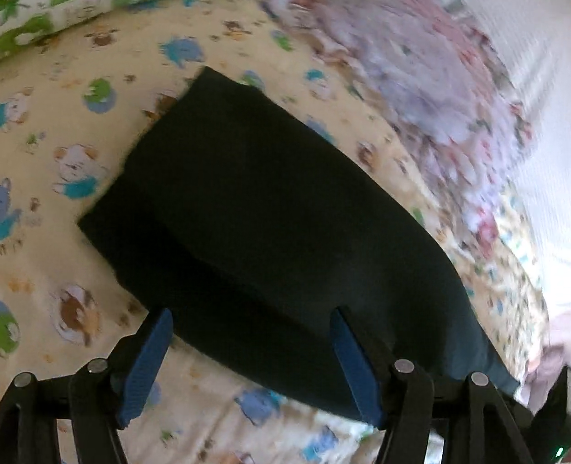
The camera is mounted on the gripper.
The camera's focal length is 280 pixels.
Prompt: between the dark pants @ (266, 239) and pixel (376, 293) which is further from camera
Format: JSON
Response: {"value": "pixel (376, 293)"}

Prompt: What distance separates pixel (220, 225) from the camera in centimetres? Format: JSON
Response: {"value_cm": 14.5}

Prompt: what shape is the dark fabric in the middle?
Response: It's a long, narrow folded strip running diagonally.

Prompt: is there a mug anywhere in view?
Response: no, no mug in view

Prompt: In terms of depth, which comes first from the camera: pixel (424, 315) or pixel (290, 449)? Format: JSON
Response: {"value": "pixel (290, 449)"}

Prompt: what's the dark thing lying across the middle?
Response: It's a folded piece of dark clothing that looks like a pair of pants.

